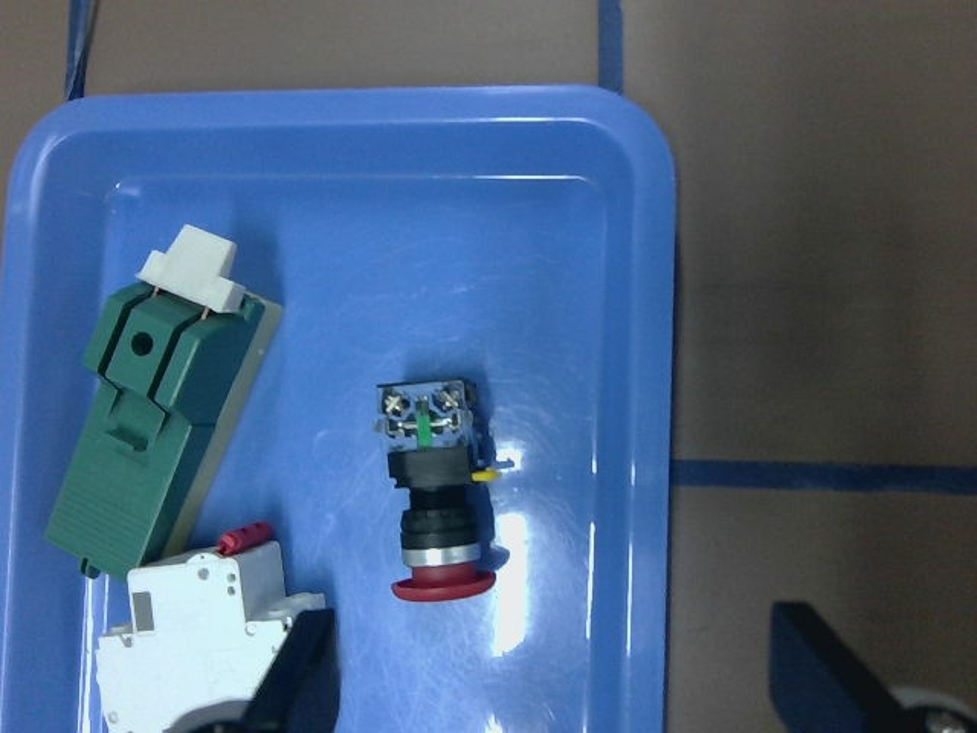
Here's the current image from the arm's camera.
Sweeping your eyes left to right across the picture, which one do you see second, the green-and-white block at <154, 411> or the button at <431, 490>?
the button
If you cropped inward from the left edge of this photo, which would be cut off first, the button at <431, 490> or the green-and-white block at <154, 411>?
the green-and-white block
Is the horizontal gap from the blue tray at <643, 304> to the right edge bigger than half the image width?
no
